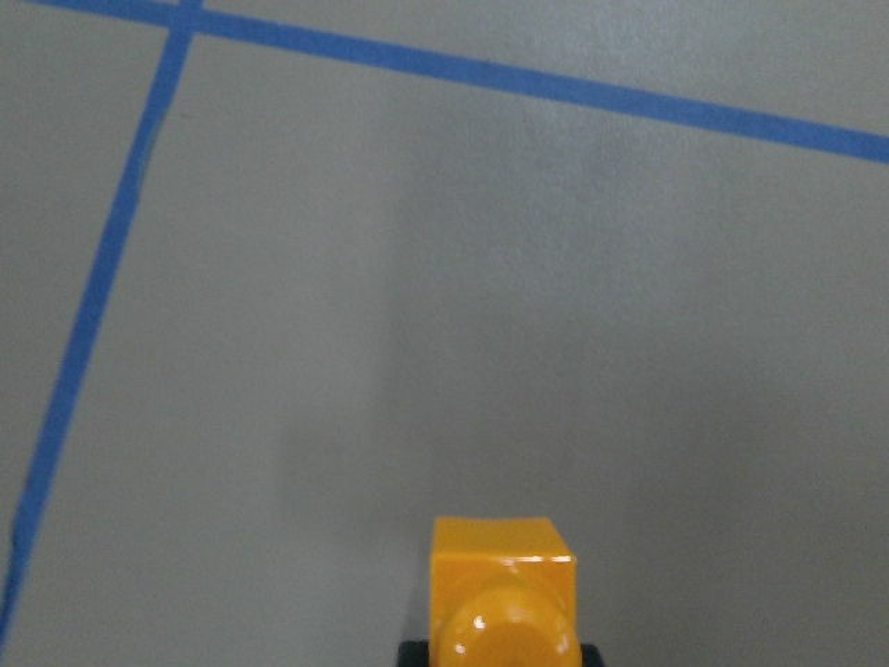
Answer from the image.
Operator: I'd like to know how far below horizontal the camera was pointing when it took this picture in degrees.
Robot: 81 degrees
